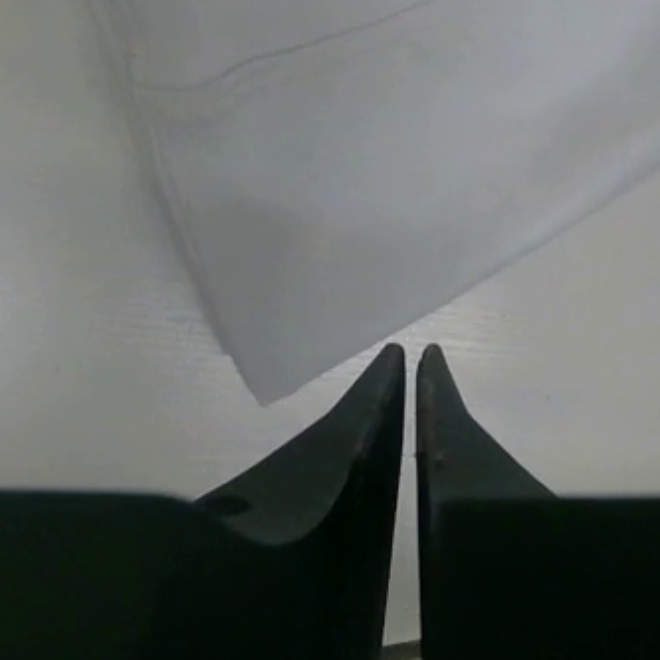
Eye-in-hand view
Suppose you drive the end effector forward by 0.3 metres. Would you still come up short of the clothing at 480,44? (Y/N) N
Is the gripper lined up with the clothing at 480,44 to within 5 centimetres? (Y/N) Y
